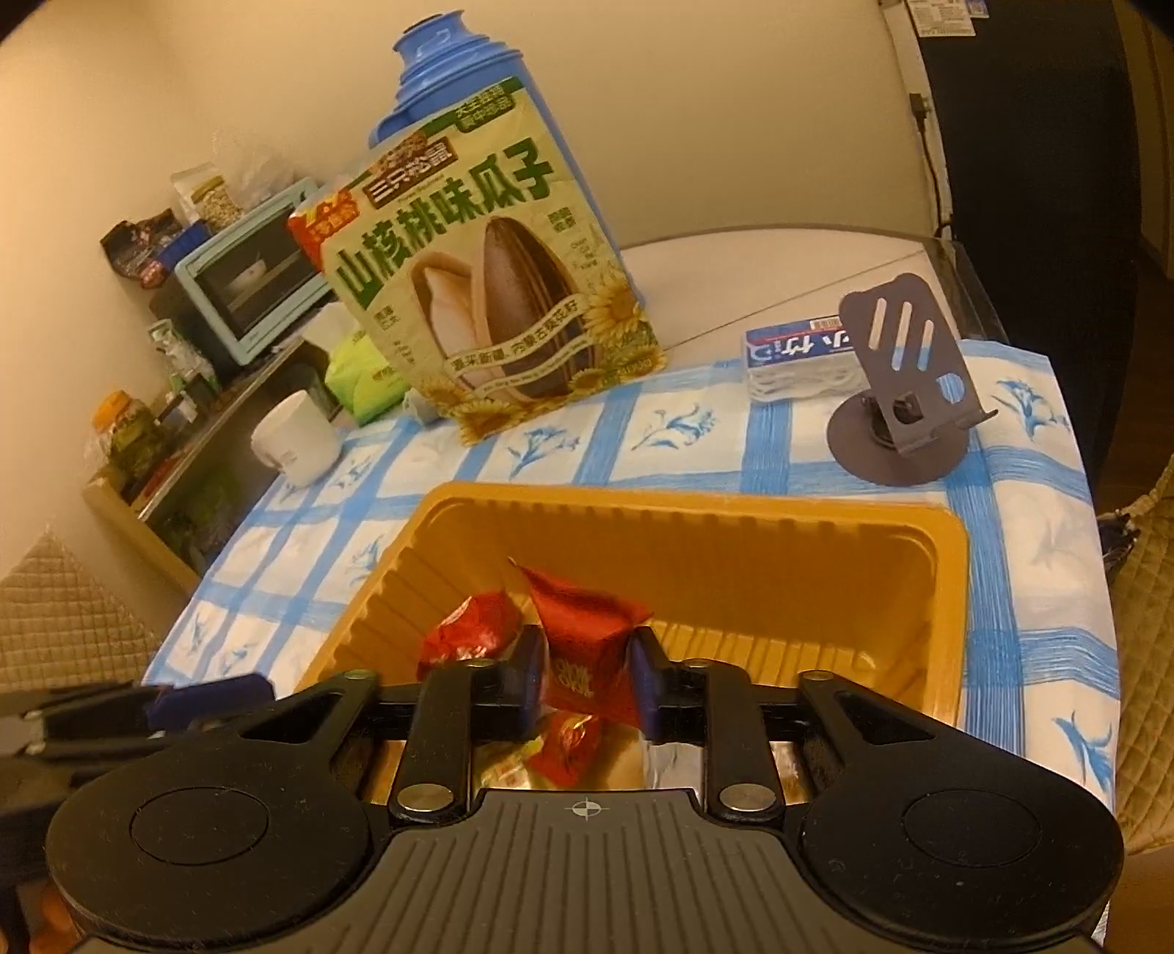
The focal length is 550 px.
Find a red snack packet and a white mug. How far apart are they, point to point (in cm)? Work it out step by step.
Red snack packet: pixel (486, 621), depth: about 26.4 cm
White mug: pixel (295, 439), depth: about 52.9 cm
Difference in the image plane: about 29.4 cm
Depth difference = 52.9 - 26.4 = 26.5 cm
Total distance = sqrt(difference in the image plane^2 + depth difference^2) = sqrt(29.4^2 + 26.5^2) = 39.6 cm
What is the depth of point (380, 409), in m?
0.603
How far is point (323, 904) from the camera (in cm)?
3.7
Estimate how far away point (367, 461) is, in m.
0.540
